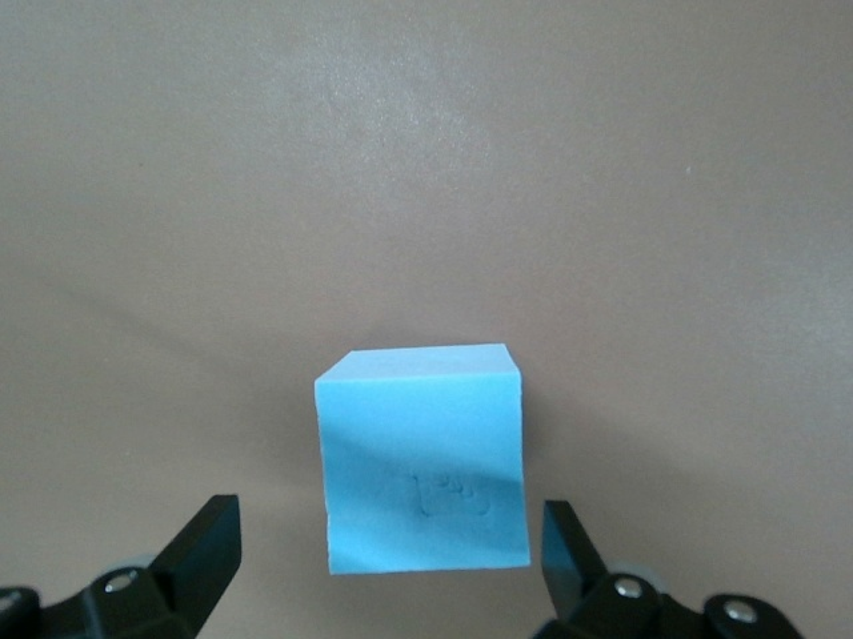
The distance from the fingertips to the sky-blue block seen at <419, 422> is 3.6 centimetres.
